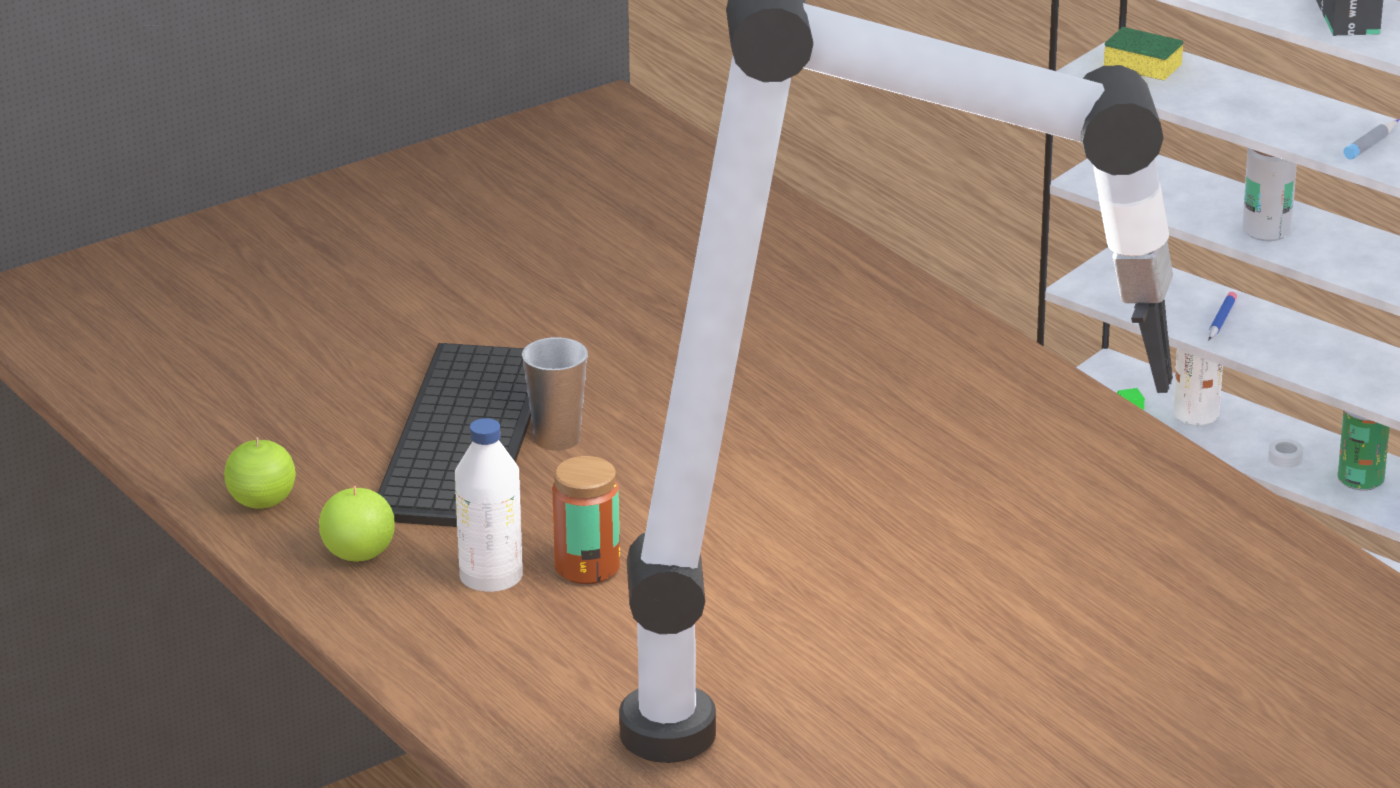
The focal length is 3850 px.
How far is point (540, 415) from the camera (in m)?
4.134
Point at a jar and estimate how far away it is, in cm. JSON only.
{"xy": [586, 520], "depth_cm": 388.4}
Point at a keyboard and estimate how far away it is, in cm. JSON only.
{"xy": [445, 423], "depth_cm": 417.5}
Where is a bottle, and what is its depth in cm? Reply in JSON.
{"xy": [488, 512], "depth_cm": 387.2}
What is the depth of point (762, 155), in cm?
336.0
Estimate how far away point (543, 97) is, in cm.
487.7
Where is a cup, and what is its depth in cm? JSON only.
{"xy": [555, 390], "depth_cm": 410.9}
